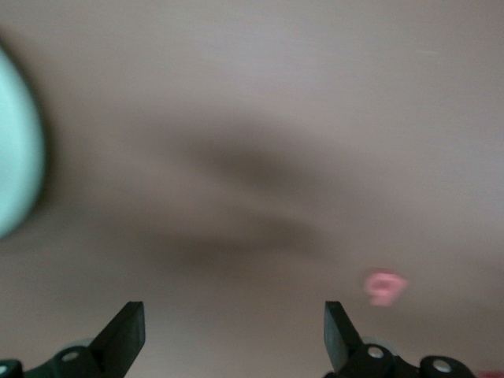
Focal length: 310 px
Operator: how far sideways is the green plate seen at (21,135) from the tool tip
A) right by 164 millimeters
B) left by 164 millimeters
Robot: B)
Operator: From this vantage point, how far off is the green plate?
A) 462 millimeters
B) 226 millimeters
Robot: B)
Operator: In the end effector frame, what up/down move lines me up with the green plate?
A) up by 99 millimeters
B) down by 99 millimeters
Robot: A)
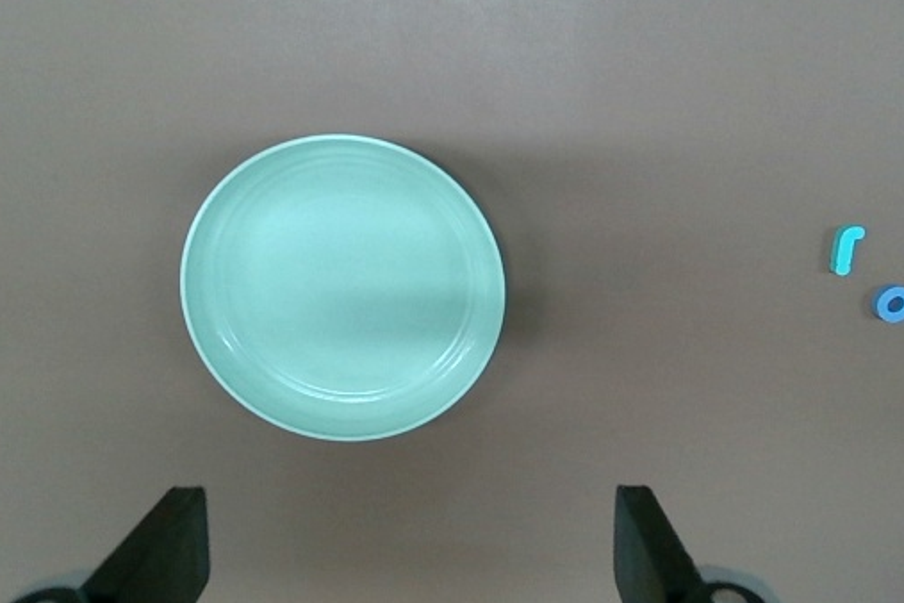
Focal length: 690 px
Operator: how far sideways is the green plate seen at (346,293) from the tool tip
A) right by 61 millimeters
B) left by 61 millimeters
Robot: B)
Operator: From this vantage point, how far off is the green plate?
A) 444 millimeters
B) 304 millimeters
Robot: A)
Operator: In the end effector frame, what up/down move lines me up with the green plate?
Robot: up by 3 millimeters
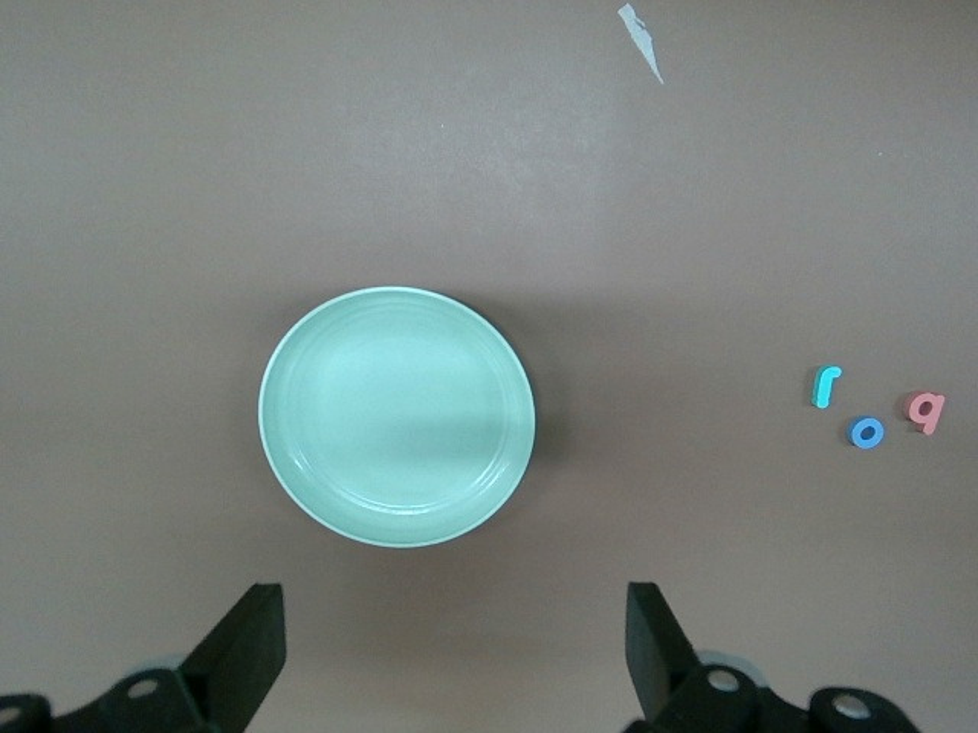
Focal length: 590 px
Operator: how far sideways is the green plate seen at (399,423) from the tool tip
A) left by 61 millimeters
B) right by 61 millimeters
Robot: A)
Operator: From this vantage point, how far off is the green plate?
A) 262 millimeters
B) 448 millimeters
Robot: B)
